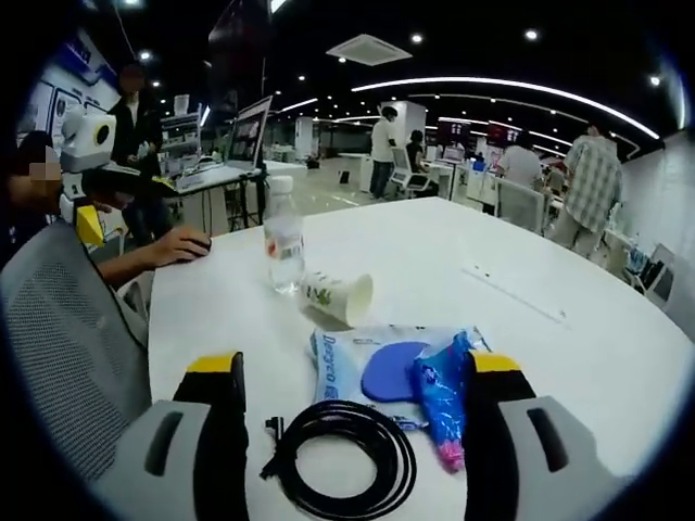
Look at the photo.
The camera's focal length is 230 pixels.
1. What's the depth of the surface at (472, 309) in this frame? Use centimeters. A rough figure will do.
It's about 34 cm away.
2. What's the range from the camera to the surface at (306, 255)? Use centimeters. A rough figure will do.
It's roughly 48 cm from the lens.
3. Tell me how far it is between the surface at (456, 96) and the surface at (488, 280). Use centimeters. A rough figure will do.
Roughly 591 cm.
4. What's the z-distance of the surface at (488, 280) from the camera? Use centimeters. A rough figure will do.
The camera is 42 cm from the surface at (488, 280).
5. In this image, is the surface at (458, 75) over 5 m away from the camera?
No.
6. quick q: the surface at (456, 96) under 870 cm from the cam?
Yes.
